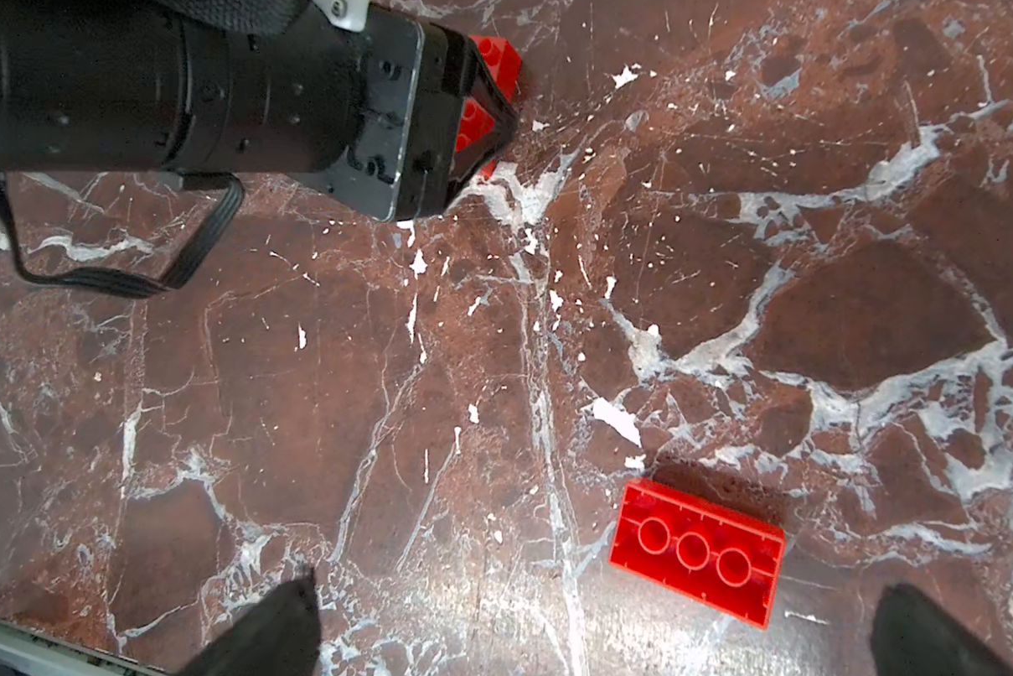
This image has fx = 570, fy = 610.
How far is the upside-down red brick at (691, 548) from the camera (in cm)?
21.7
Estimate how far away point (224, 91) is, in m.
0.159
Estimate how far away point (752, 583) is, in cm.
21.8
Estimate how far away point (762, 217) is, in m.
0.256
